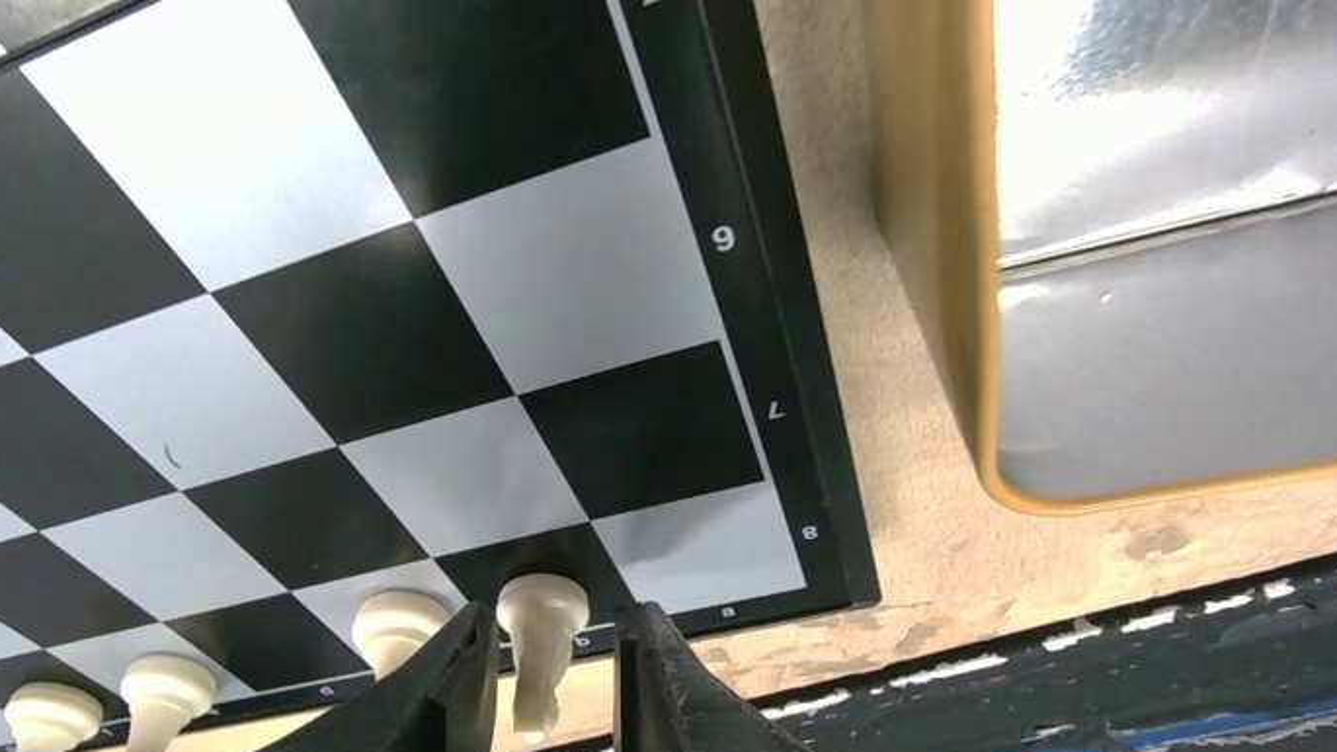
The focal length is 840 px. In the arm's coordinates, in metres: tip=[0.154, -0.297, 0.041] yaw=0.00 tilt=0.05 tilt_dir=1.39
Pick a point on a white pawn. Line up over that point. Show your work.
White pawn: at (539, 604)
Where the gripper would land: (569, 561)
Error right in the picture: about -0.006 m
Error up in the picture: about -0.005 m
Picture right, in the arm's axes = (cos(yaw), sin(yaw)) = (cos(0.00), sin(0.00)) = (1.000, 0.000)
Picture up, in the arm's axes = (-sin(yaw), cos(yaw)) = (0.000, 1.000)
Move = error right * picture right + error up * picture up = -0.006 * (1.000, 0.000) + (-0.005) * (0.000, 1.000) = (-0.006, -0.005) m
Goal = tip + move = (0.154, -0.297) + (-0.006, -0.005) = (0.148, -0.302) m
Length of the move = sqrt((-0.006)^2 + (-0.005)^2) = 0.008 m
Lined up already (within 0.02 m)? 0.008 < 0.02, so yes
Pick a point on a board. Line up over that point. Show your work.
Board: at (297, 303)
Where the gripper would land: (569, 561)
Error right in the picture: about -0.036 m
Error up in the picture: about 0.059 m
Picture right, in the arm's axes = (cos(yaw), sin(yaw)) = (cos(0.00), sin(0.00)) = (1.000, 0.000)
Picture up, in the arm's axes = (-sin(yaw), cos(yaw)) = (0.000, 1.000)
Move = error right * picture right + error up * picture up = -0.036 * (1.000, 0.000) + 0.059 * (0.000, 1.000) = (-0.036, 0.059) m
Goal = tip + move = (0.154, -0.297) + (-0.036, 0.059) = (0.118, -0.238) m
Length of the move = sqrt((-0.036)^2 + 0.059^2) = 0.069 m
Lined up already (within 0.02 m)? 0.069 >= 0.02, so no
